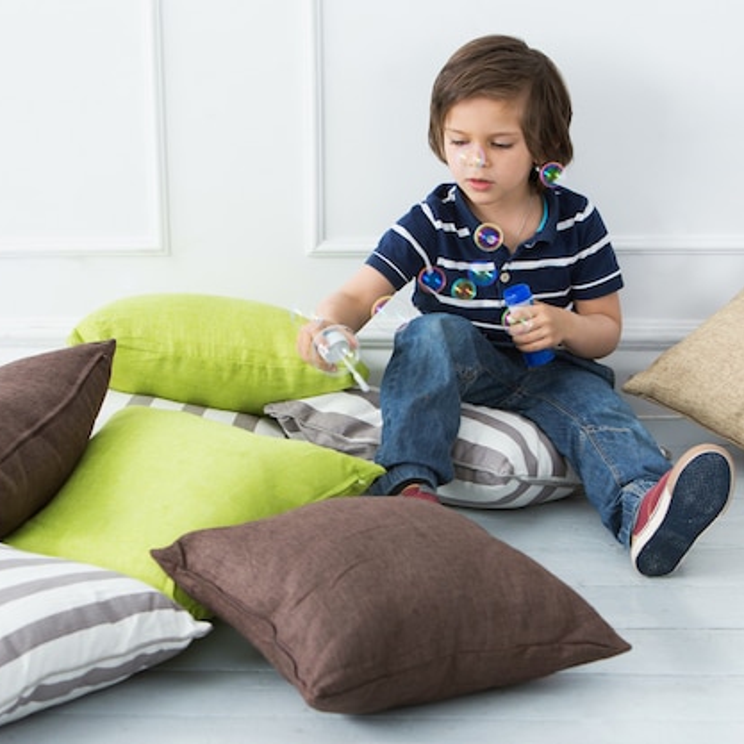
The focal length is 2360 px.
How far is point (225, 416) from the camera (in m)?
3.468
